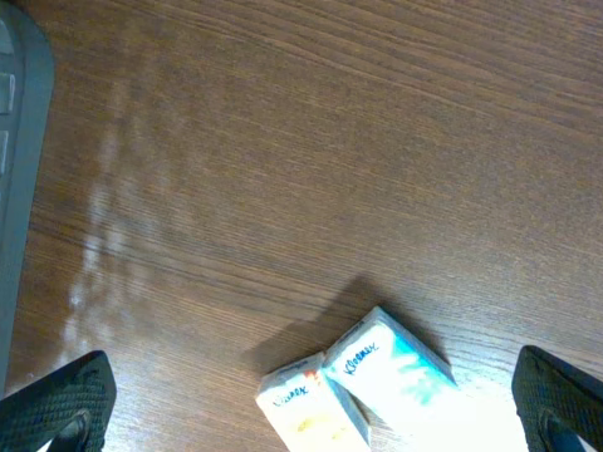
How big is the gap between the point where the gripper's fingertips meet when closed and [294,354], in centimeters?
20.8

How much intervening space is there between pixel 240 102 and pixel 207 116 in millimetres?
23

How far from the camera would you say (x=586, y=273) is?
250 mm

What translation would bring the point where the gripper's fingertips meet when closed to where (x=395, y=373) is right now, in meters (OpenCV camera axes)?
(0.057, 0.060, 0.161)

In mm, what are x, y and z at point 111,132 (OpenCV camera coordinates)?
(-125, -61, 271)

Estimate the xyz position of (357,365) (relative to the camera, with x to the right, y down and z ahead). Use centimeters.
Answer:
(3.6, 8.9, 25.9)

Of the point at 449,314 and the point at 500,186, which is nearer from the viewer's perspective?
the point at 500,186

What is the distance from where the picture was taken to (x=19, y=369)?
0.33 meters

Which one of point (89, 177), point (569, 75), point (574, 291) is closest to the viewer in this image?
point (569, 75)

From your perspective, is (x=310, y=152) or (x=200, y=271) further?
(x=200, y=271)

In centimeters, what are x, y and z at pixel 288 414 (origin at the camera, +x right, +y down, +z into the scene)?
(-0.9, 12.8, 27.6)

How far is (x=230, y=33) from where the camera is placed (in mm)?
245

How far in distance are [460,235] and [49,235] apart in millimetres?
285

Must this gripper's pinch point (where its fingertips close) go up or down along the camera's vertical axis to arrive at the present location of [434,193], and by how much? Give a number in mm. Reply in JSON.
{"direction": "up", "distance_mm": 54}

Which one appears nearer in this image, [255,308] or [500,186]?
[500,186]

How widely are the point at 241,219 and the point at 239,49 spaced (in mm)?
105

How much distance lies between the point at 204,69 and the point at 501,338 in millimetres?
261

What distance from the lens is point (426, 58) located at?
233mm

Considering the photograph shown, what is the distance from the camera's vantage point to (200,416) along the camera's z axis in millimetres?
320

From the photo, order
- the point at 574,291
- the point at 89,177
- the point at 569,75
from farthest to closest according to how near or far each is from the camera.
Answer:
the point at 89,177
the point at 574,291
the point at 569,75

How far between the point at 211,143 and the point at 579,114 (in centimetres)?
22.1

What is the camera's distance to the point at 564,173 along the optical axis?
0.24 m

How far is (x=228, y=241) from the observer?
28.0 centimetres

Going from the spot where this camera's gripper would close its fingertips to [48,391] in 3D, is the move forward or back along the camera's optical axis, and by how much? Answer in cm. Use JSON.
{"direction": "back", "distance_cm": 2.0}

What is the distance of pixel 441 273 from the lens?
26.3 centimetres

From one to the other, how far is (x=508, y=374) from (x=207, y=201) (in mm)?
237

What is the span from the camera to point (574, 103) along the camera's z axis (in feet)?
0.74
